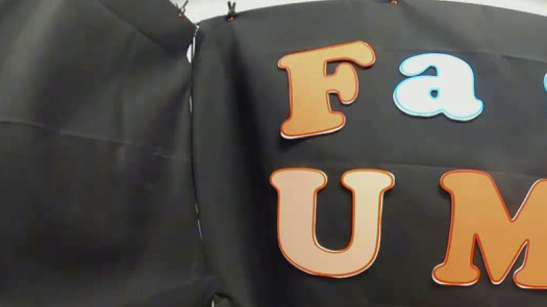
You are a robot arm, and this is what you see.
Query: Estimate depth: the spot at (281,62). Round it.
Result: 99 cm
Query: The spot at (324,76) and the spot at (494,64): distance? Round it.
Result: 47 cm
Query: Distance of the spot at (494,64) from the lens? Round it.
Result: 73 cm
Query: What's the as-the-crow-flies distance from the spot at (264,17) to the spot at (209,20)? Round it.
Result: 22 cm
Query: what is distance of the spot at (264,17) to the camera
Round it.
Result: 107 cm
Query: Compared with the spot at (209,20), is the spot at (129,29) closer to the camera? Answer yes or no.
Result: Yes
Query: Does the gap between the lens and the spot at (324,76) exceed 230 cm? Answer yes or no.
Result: No
